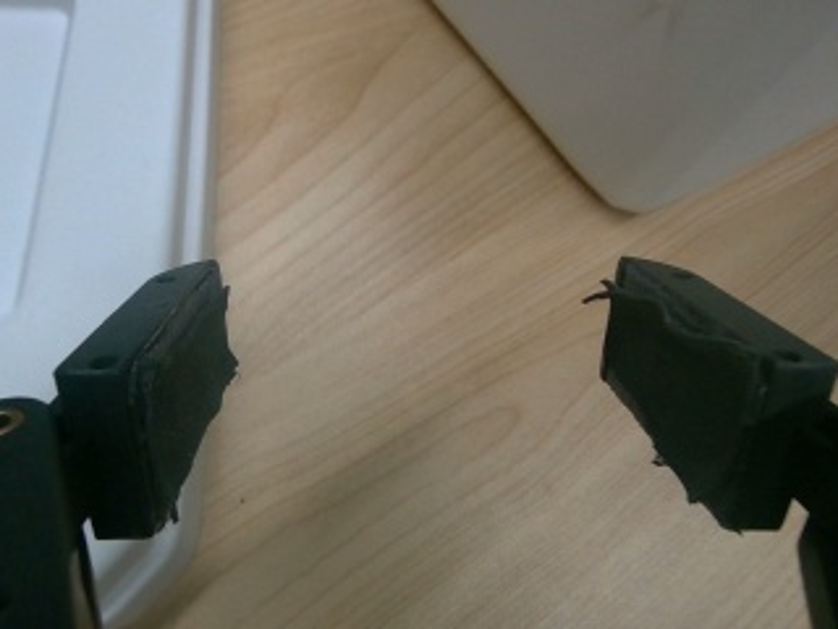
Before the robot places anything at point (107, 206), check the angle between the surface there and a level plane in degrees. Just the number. 0
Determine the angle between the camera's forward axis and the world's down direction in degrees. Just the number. 26
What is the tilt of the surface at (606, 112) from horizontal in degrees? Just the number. 87
